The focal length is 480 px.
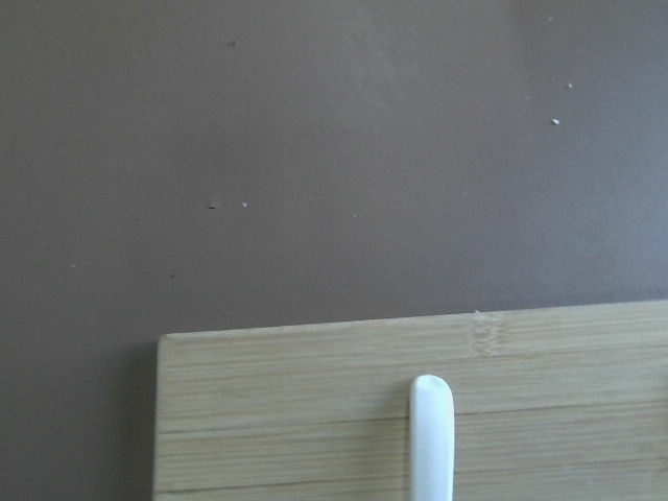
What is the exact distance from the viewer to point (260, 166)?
0.822 feet

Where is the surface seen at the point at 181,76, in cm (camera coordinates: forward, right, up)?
(26.3, -8.4, 9.4)

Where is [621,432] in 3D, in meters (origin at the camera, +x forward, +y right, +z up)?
(0.201, 0.120, -0.077)

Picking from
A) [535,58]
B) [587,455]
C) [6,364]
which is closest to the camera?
[587,455]

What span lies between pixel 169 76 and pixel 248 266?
116 millimetres

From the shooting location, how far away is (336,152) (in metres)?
0.25

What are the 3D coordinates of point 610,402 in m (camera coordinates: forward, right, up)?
(0.204, 0.117, -0.065)

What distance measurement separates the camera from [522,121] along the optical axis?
25.6 cm

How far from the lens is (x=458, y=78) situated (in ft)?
0.86

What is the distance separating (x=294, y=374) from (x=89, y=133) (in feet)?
0.55

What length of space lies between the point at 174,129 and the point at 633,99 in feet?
0.81

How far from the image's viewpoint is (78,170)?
0.25m

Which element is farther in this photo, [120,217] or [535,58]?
[535,58]

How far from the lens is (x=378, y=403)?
20.4 cm

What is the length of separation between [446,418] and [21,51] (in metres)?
0.29

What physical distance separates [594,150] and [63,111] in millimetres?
282

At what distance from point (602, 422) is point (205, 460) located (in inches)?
6.57

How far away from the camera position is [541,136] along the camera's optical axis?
25.4 centimetres

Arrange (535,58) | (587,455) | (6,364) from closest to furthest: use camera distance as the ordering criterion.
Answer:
(587,455) → (6,364) → (535,58)

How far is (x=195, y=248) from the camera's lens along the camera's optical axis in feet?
0.79

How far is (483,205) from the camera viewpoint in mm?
245

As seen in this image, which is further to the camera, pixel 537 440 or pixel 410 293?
pixel 410 293

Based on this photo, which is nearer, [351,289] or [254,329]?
[254,329]
